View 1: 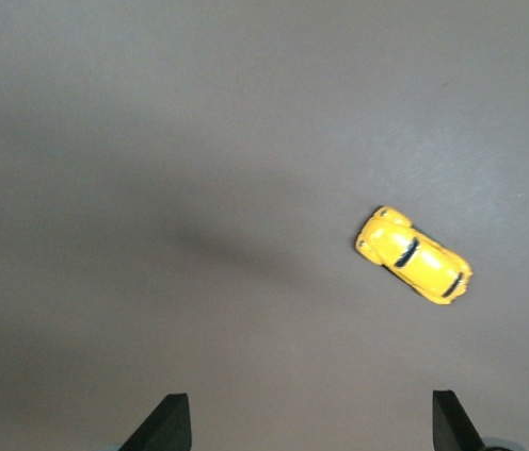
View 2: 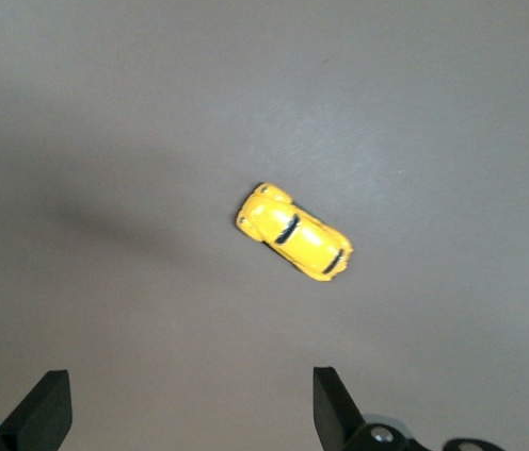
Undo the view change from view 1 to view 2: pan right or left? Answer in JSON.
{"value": "left"}
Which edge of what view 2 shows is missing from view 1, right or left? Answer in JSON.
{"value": "right"}
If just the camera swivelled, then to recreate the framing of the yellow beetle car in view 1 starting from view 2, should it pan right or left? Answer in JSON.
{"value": "left"}
